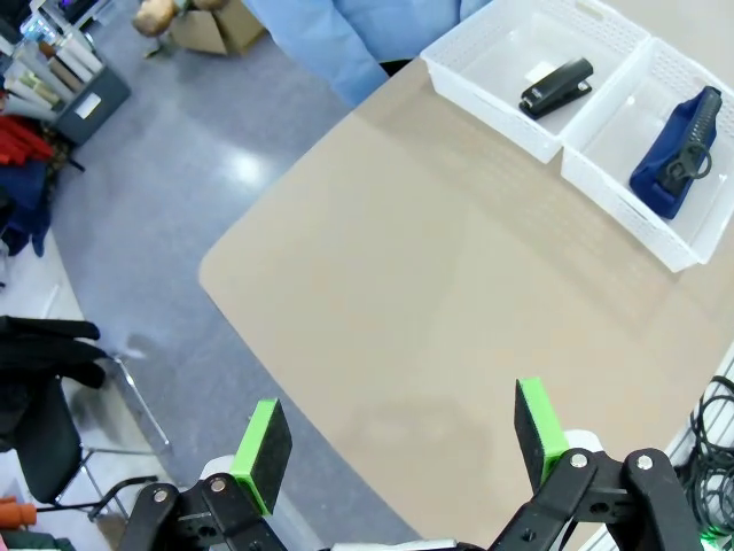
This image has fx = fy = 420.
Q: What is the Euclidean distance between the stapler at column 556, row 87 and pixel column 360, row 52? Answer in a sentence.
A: The segment joining the stapler at column 556, row 87 and pixel column 360, row 52 has a length of 0.290 m.
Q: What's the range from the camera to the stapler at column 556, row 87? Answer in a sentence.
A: The camera is separated from the stapler at column 556, row 87 by 0.468 m.
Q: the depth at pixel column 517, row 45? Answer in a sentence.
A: In camera coordinates, pixel column 517, row 45 has a depth of 0.546 m.
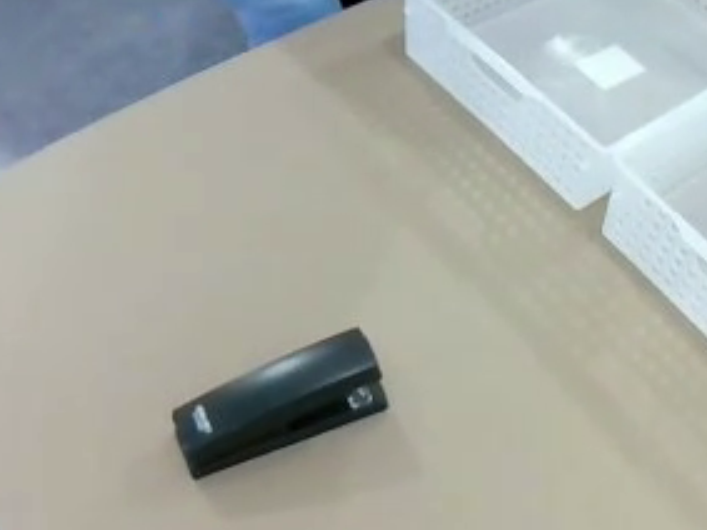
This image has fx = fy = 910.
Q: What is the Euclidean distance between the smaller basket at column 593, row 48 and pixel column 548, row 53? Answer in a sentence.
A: The segment joining the smaller basket at column 593, row 48 and pixel column 548, row 53 has a length of 0.041 m.
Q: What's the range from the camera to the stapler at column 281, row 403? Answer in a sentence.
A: The camera is separated from the stapler at column 281, row 403 by 0.475 m.
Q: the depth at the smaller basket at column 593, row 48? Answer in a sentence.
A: In camera coordinates, the smaller basket at column 593, row 48 has a depth of 0.716 m.
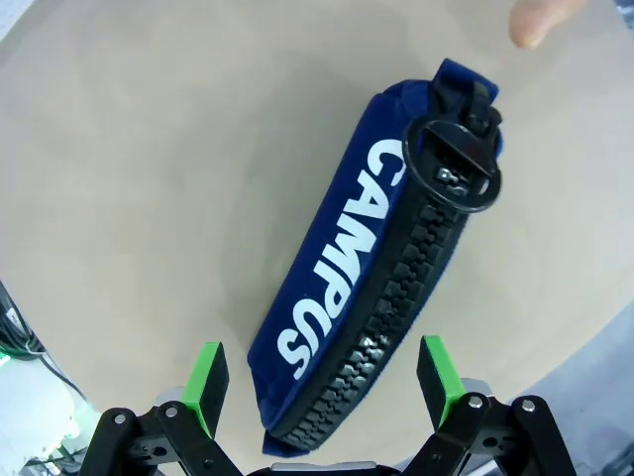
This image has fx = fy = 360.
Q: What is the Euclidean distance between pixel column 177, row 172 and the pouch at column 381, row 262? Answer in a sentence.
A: The segment joining pixel column 177, row 172 and the pouch at column 381, row 262 has a length of 0.151 m.
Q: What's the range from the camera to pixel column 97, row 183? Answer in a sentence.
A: The camera is separated from pixel column 97, row 183 by 0.220 m.
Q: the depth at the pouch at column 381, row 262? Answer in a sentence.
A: In camera coordinates, the pouch at column 381, row 262 has a depth of 0.138 m.
